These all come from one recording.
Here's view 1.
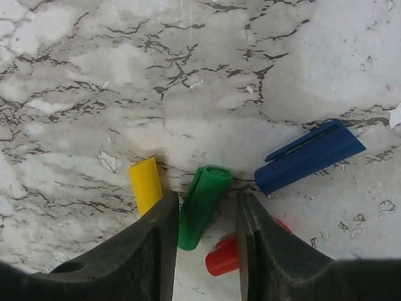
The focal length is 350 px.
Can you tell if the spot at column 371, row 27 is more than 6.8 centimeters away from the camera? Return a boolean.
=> true
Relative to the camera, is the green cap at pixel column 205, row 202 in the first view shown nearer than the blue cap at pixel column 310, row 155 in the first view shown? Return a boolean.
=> false
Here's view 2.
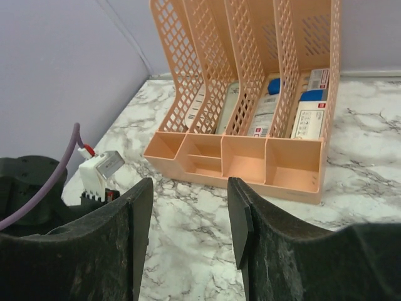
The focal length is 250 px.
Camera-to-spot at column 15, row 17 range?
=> 57.0 centimeters
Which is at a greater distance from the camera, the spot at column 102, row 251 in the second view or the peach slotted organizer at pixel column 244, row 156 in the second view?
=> the peach slotted organizer at pixel column 244, row 156 in the second view
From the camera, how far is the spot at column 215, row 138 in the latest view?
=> 45.3 centimeters
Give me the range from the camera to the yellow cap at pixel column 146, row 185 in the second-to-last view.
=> 15.2 centimeters
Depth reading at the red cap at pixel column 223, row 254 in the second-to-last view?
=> 15.3 centimeters
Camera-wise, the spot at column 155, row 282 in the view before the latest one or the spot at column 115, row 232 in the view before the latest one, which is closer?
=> the spot at column 155, row 282 in the view before the latest one
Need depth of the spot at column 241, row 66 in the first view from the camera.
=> 13.2 centimeters
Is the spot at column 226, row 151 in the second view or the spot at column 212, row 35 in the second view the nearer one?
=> the spot at column 226, row 151 in the second view
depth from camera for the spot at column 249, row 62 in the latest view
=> 51.1 centimeters
